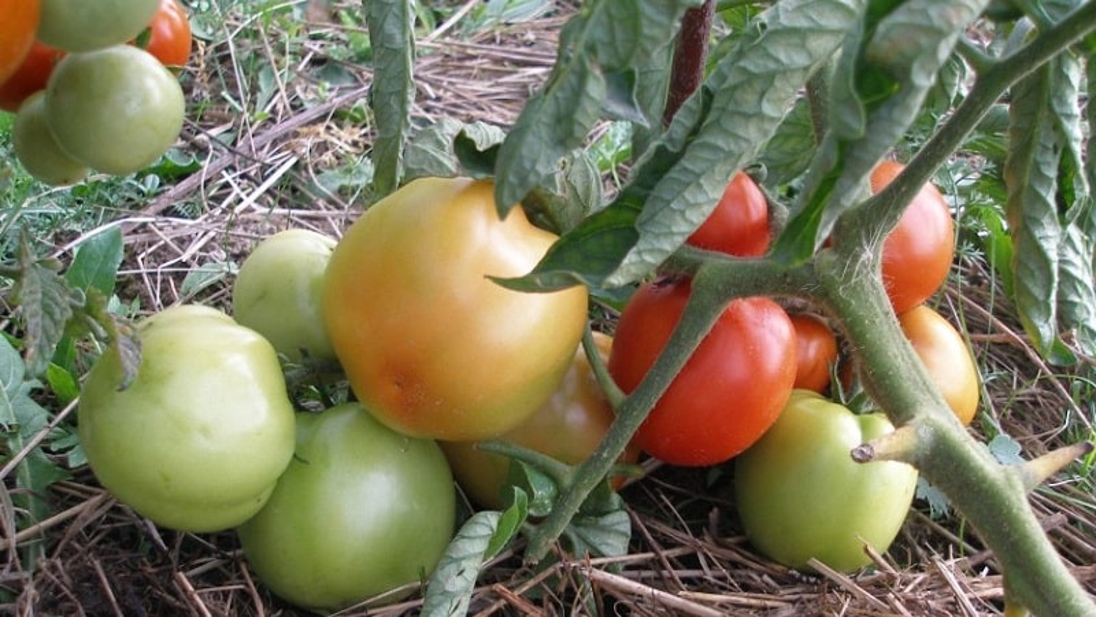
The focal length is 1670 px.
distance camera to the green tomato @ (191,421):
0.497 m.
the green tomato @ (191,421) physical width:
0.066 m.
the tomato fruit @ (448,313) camera range:
0.503 m.
d(the green tomato @ (191,421), the red tomato @ (710,376)):
0.167 m.
the red tomato @ (710,376) distance from viewpoint:
0.546 m.
